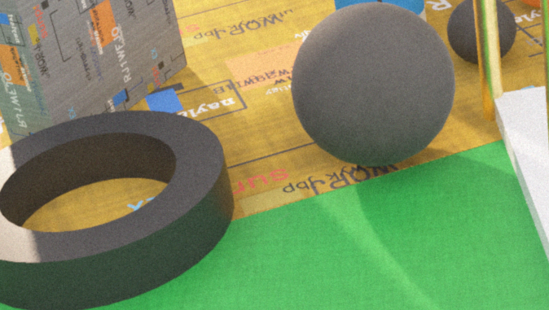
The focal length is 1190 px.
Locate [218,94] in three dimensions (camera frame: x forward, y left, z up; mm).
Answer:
(596, 28, 30)

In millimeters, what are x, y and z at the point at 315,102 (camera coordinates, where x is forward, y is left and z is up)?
(480, -17, 21)

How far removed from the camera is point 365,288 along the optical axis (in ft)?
1.445

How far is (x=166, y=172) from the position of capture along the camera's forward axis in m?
0.524

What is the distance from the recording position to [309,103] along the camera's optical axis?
483 millimetres

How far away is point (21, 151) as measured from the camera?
52.7 cm

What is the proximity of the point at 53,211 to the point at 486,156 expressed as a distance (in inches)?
7.50

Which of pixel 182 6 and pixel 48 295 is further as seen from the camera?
pixel 182 6

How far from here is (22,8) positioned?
52.8 centimetres

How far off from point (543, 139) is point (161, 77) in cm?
21.4

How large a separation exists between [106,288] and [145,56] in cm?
17.8

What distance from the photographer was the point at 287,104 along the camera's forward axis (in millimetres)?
575

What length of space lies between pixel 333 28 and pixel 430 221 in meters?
0.087

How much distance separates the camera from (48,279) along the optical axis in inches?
17.80

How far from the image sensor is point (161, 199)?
18.59 inches

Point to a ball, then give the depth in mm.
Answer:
[373,84], 468 mm
